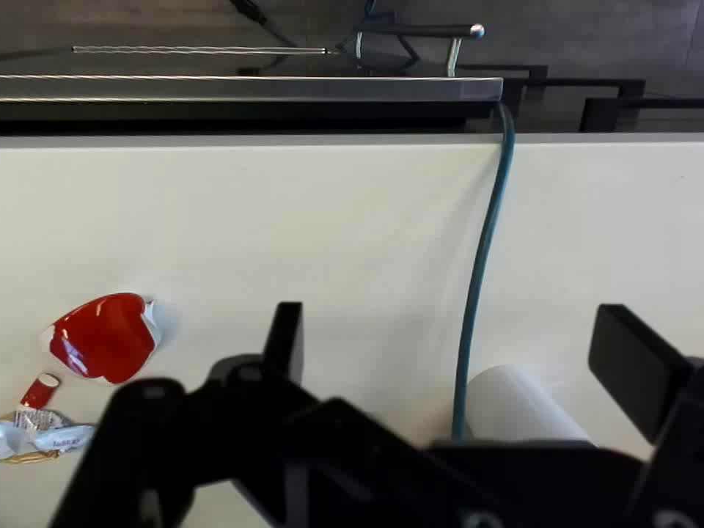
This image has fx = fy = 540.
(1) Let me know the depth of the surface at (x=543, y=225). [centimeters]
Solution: ~44.5 cm
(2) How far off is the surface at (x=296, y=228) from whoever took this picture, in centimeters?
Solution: ~41.5 cm
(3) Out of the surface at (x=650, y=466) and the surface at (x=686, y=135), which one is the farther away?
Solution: the surface at (x=686, y=135)
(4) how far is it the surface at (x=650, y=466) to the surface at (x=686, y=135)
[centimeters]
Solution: ~46.4 cm
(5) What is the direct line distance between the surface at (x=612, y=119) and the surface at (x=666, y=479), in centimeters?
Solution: ~54.1 cm
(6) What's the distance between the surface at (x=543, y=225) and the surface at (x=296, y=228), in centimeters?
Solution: ~20.2 cm
